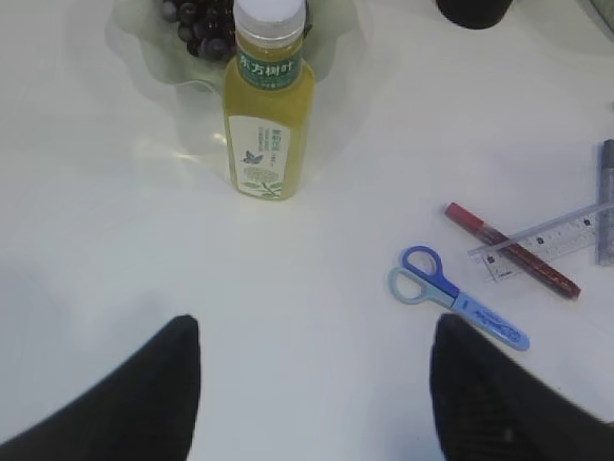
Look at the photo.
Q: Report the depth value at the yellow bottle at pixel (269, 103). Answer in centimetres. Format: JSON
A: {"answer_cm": 33.4}
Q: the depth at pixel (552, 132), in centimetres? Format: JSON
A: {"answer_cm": 51.3}
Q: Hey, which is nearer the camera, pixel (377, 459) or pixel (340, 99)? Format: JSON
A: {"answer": "pixel (377, 459)"}
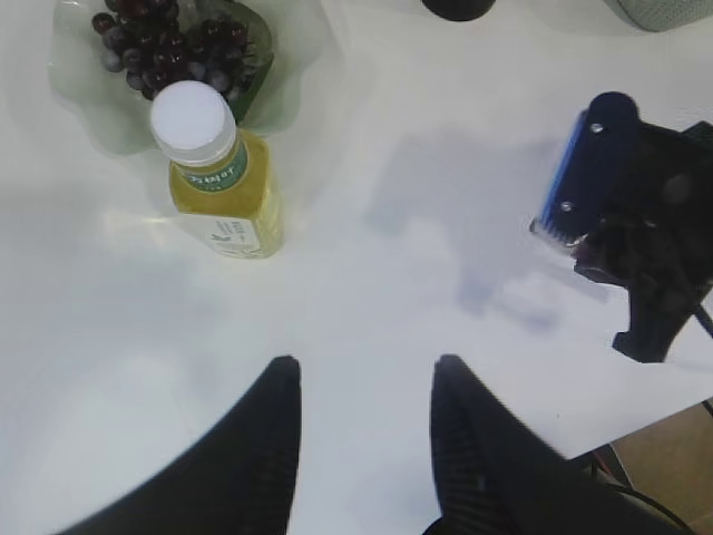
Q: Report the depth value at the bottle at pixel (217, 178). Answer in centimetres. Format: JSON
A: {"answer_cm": 31.1}
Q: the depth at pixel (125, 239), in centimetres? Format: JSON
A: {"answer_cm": 46.8}
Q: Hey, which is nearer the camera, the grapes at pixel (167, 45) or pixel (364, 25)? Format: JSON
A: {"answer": "grapes at pixel (167, 45)"}
